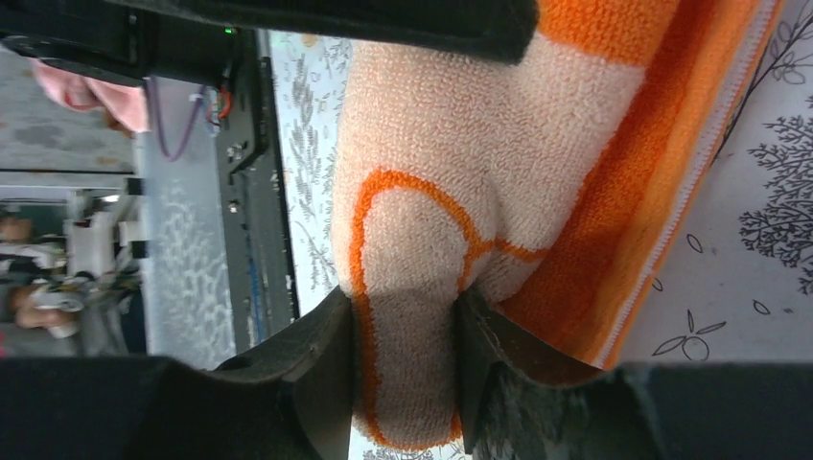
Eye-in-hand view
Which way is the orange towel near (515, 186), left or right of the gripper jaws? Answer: right
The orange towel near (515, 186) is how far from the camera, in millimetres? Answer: 98
